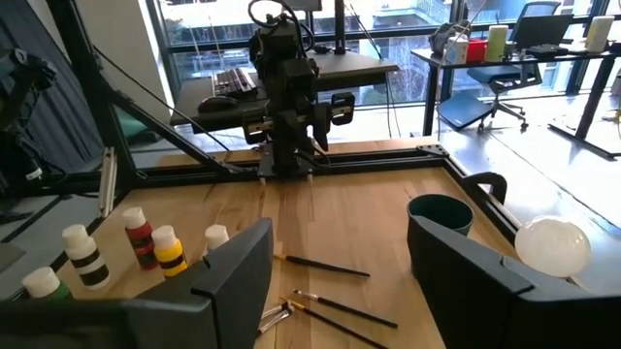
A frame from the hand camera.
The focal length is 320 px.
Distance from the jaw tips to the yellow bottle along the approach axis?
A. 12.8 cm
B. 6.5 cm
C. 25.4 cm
C
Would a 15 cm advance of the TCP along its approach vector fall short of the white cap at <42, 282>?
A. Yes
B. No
A
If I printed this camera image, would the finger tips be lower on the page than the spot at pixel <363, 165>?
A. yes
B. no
A
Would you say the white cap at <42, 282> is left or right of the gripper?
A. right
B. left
B
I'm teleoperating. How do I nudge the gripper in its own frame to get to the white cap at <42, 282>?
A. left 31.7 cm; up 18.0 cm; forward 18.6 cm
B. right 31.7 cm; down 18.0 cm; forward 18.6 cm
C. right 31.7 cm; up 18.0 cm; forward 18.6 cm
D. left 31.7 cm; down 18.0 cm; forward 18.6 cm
D
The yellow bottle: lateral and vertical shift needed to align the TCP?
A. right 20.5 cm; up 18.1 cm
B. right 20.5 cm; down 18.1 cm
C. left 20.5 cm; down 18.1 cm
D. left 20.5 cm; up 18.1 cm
C
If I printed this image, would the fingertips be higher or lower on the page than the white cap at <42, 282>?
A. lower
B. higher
B
